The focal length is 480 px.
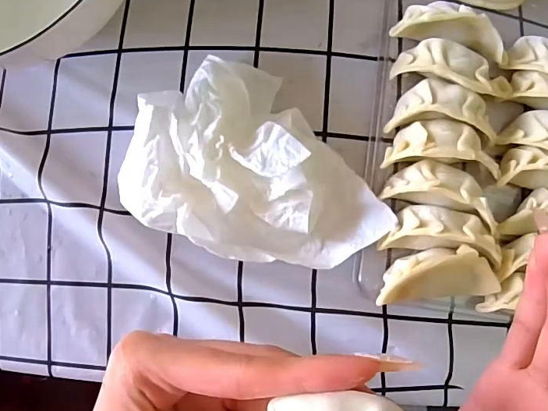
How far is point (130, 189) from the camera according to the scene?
0.23m

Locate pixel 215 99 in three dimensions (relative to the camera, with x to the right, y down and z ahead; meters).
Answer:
(-0.028, -0.053, 0.233)

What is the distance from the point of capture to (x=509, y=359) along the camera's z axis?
0.16 m

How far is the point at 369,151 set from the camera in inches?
9.94

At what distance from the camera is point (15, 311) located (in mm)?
252

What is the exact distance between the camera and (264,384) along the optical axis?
5.20 inches

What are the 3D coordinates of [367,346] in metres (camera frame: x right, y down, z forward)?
(0.050, 0.073, 0.242)

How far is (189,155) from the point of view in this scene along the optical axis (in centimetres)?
22.3

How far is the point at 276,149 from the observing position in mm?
221

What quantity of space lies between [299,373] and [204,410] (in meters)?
0.05

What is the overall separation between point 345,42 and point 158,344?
0.19 m

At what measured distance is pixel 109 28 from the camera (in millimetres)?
260

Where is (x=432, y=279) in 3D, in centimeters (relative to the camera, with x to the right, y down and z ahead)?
(7.7, 3.4, 22.2)

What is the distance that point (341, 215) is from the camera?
0.24 meters
